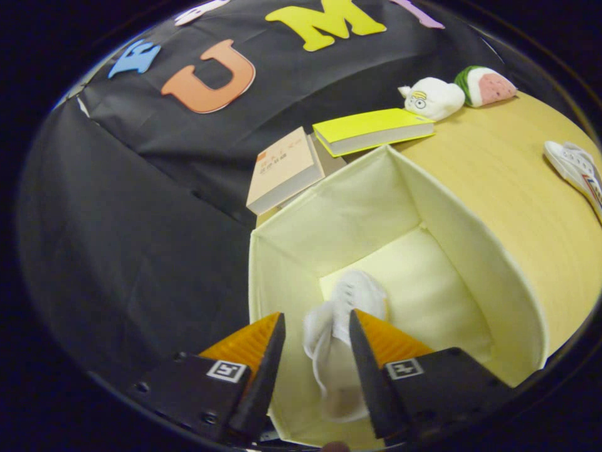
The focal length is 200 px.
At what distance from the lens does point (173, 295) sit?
54.6cm

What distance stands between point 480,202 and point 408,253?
166mm

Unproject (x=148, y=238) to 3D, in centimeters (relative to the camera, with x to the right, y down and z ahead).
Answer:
(-52.8, 4.3, 54.3)

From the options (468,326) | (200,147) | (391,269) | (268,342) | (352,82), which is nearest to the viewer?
(268,342)

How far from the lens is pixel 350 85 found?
0.485m

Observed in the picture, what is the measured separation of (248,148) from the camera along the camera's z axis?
661 mm

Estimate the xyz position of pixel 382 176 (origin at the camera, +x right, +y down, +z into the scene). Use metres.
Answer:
(0.095, -0.068, 0.220)

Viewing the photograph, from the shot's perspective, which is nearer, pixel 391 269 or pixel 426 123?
pixel 391 269

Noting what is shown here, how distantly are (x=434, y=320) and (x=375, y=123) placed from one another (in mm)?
476

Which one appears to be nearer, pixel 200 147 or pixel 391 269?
pixel 391 269

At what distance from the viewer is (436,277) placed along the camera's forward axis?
23.0cm

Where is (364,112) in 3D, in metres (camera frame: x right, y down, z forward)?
(0.207, -0.452, 0.561)

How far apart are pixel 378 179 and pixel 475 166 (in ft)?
0.846

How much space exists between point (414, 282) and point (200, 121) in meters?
0.800

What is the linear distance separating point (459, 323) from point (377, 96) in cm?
74.2

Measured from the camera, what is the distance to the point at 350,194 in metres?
0.235

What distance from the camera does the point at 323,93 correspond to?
515 mm

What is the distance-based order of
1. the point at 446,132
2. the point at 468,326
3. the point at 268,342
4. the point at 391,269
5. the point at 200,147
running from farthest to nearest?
the point at 200,147
the point at 446,132
the point at 391,269
the point at 468,326
the point at 268,342

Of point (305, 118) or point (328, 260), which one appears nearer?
point (328, 260)

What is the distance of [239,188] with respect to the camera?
79.7 centimetres

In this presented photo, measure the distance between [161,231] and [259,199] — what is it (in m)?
0.456

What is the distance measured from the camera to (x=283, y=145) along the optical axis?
515 mm

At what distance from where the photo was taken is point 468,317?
0.165 m
